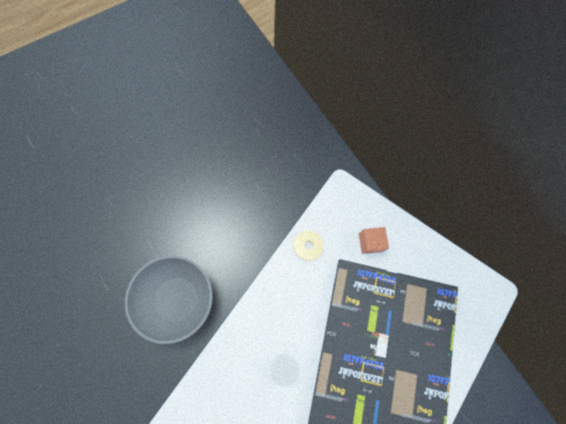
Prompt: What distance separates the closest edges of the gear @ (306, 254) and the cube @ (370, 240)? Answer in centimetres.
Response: Roughly 5.3 cm

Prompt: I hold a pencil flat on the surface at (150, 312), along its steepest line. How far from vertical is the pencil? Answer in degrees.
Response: Roughly 49°

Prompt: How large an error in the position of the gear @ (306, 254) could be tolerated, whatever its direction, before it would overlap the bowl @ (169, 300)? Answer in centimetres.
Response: Roughly 12.2 cm

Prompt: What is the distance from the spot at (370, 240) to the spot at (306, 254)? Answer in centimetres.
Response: Roughly 8.9 cm

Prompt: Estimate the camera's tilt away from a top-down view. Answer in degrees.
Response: Roughly 16°

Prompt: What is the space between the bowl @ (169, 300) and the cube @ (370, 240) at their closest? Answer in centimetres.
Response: Roughly 21.1 cm

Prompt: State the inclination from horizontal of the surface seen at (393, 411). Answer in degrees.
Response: Roughly 0°

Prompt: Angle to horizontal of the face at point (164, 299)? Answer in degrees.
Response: Roughly 0°

